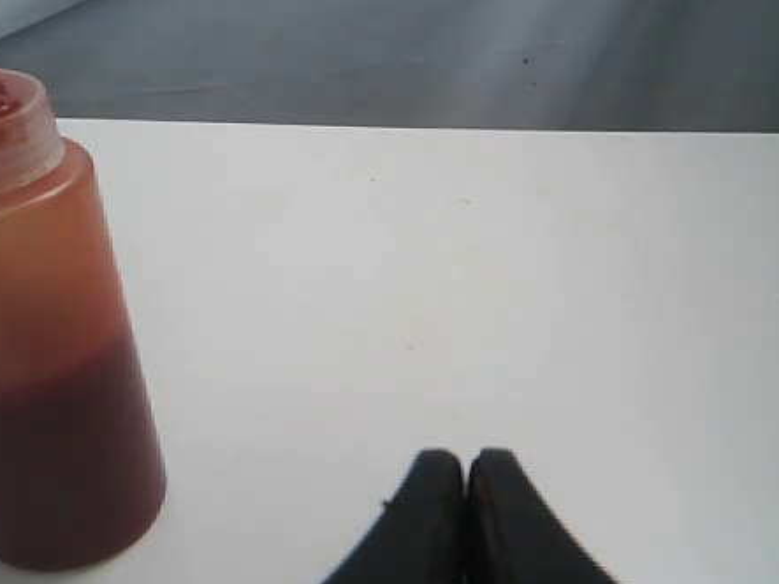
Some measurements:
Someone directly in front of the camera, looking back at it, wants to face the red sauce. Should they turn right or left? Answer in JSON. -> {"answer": "right"}
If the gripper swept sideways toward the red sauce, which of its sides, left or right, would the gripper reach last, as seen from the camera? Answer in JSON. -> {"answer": "left"}
